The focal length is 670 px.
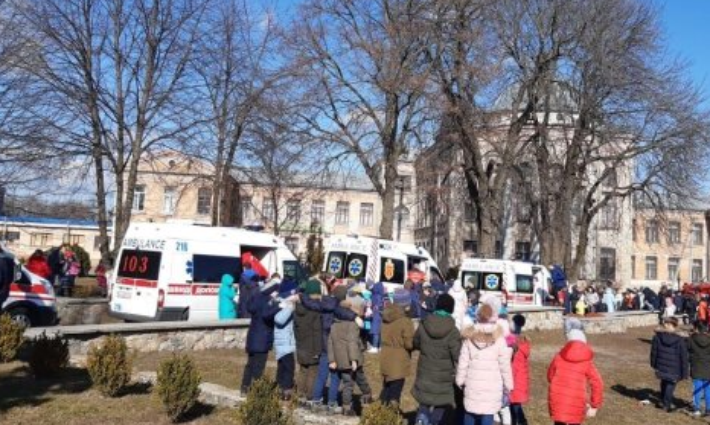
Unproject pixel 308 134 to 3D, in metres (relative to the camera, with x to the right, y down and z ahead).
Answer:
(-1.82, -3.09, 27.14)

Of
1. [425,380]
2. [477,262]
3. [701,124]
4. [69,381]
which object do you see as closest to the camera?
[425,380]

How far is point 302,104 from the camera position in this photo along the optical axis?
26820 millimetres

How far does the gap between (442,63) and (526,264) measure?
9.36m

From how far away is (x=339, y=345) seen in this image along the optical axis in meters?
8.01

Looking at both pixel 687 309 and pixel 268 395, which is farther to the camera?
pixel 687 309

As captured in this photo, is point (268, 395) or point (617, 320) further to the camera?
point (617, 320)

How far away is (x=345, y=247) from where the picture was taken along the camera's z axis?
19809 millimetres

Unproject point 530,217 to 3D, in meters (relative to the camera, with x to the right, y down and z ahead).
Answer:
(9.48, 0.24, 35.48)

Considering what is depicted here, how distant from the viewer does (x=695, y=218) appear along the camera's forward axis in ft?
190

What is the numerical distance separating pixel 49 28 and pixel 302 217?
24.7 m

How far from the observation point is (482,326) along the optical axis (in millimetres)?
6783

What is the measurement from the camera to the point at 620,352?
18.9 meters

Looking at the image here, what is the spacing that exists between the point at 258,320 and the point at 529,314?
14895 mm

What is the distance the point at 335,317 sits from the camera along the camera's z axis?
27.4 ft

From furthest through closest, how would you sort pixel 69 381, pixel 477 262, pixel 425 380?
pixel 477 262 → pixel 69 381 → pixel 425 380

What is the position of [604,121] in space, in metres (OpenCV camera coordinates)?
(11.95, -4.40, 31.54)

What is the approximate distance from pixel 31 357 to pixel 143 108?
16661mm

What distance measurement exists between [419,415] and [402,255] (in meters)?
12.8

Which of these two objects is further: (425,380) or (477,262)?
(477,262)

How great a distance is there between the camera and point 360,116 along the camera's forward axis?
27.8m

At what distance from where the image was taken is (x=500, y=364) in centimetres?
670

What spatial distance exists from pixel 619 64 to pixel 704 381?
73.0ft
